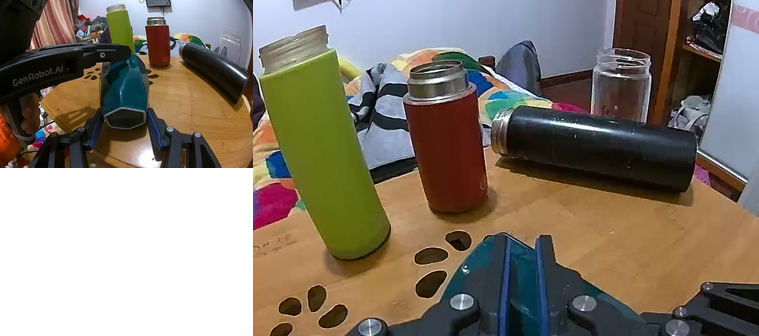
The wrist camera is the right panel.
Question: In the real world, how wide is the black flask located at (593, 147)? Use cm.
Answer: 5.7 cm

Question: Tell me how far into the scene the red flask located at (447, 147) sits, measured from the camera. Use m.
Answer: 0.226 m

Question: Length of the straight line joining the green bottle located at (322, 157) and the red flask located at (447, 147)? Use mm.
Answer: 96 mm

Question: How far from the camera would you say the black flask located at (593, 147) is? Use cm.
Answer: 27.5 cm

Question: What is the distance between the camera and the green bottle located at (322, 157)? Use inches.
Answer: 6.7 in

